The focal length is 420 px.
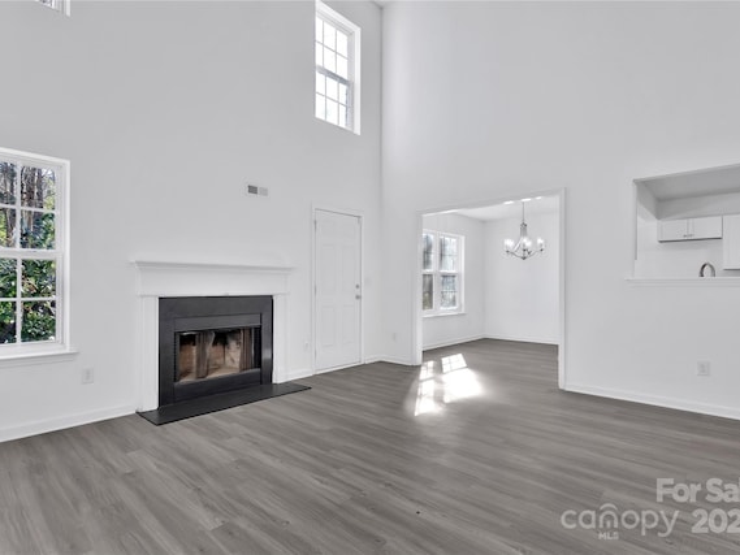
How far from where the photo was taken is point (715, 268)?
12.7ft

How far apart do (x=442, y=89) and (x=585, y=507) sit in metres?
5.03

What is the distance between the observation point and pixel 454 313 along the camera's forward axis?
8.05 m

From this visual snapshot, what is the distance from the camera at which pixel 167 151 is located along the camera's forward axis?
4.05 m

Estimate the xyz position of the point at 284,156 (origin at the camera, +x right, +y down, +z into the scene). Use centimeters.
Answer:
(-103, -145, 505)

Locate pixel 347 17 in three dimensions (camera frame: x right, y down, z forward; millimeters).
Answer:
(-307, -3615, 5859)

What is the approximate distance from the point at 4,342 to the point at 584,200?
534cm

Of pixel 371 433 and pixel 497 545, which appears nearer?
pixel 497 545

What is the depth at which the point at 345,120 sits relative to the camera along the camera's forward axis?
6.07 metres

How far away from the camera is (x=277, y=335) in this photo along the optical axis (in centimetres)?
488

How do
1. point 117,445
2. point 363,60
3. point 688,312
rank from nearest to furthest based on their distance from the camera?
point 117,445 → point 688,312 → point 363,60

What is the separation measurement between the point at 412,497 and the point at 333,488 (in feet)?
1.47

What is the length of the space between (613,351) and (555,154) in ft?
7.12

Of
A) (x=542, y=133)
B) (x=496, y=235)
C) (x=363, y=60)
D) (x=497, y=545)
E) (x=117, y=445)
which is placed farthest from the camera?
(x=496, y=235)

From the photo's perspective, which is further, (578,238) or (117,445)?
(578,238)

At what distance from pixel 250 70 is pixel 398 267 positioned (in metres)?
3.08

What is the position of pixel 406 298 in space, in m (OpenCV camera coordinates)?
(0.51, 0.29, 5.94)

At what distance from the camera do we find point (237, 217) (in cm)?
458

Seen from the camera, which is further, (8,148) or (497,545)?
(8,148)

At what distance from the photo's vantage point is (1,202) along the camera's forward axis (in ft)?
10.7

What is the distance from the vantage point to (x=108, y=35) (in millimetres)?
3683

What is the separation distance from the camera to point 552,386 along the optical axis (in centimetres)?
467

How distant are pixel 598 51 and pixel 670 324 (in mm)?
2813
